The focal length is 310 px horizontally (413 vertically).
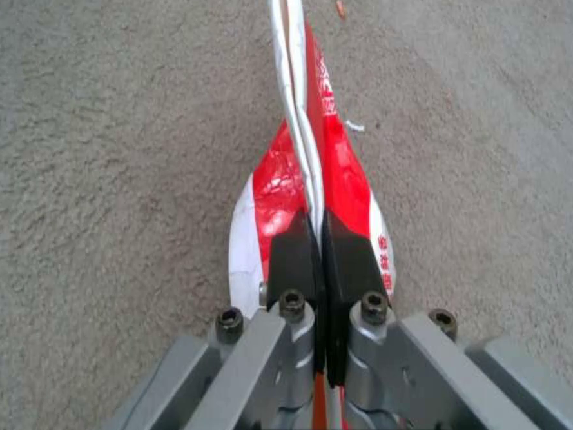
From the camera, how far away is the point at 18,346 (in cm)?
11.9

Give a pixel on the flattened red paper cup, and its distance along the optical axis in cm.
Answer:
[312,173], 12.9 cm

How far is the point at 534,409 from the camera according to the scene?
65 millimetres

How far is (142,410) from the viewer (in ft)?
0.216

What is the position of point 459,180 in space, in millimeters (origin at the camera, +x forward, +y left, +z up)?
(204, -113, 17)

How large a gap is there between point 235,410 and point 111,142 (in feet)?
0.410

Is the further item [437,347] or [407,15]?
[407,15]

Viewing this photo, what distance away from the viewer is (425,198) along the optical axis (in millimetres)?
194

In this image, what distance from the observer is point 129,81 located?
158 mm

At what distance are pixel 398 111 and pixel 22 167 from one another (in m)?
0.202

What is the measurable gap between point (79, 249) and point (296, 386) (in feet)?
0.340

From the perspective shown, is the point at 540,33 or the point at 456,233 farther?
the point at 540,33

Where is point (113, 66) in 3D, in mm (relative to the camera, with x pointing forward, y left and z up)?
(158, 88, 57)

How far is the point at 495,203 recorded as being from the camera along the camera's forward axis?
20.8 cm

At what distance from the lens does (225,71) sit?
0.570 ft

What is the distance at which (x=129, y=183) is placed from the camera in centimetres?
14.5

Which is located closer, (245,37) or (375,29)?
(245,37)

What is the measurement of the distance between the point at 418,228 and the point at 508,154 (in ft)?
0.313
